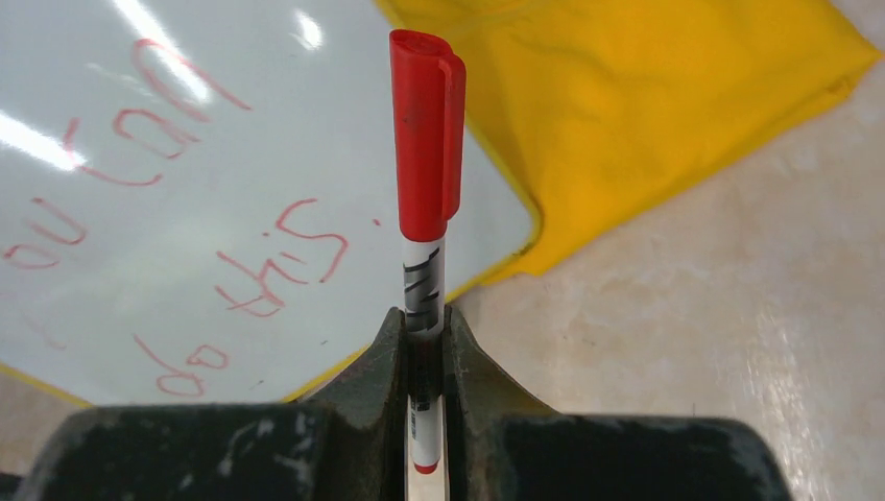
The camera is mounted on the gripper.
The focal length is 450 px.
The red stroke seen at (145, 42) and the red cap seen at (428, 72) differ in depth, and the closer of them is the red cap.
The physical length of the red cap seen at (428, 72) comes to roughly 4cm.
